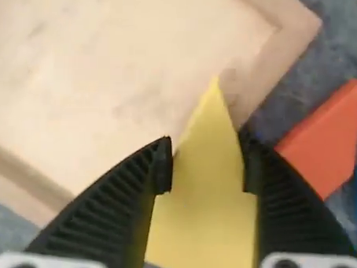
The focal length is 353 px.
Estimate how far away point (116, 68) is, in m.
0.13
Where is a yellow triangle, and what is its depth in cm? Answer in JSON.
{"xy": [210, 213], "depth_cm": 12.6}
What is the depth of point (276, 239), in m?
0.08
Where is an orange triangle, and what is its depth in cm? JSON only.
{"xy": [324, 136], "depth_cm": 12.7}
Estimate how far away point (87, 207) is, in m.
0.09
